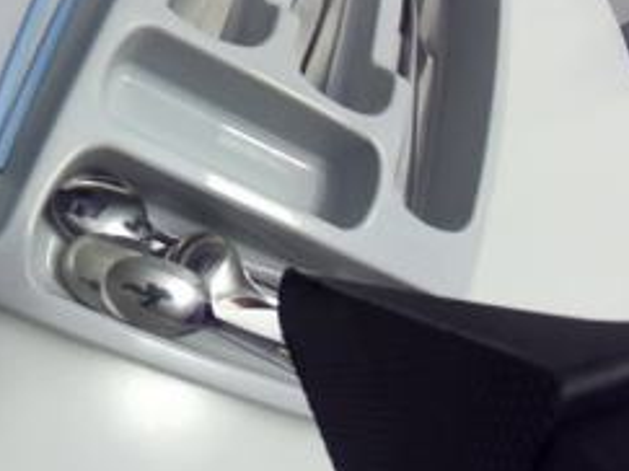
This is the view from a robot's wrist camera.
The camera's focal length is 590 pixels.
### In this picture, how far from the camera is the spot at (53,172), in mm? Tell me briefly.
Roughly 187mm from the viewpoint.

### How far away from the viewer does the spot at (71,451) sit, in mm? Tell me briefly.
About 215mm from the camera.

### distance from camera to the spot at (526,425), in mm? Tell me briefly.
Depth: 56mm.

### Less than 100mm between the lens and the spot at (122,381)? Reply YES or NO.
NO

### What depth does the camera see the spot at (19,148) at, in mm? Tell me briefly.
Around 210mm.

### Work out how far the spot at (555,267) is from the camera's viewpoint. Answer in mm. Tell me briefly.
Depth: 395mm.

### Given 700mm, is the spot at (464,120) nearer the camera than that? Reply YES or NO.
YES

